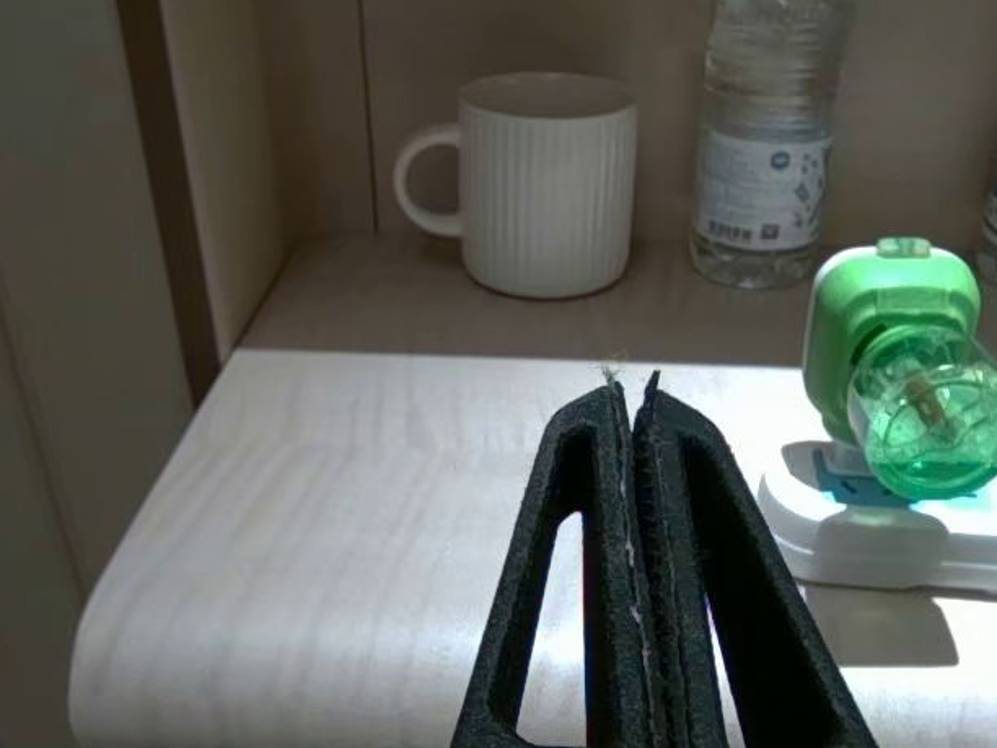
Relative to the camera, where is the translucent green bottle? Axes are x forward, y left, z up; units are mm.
304, -105, 22
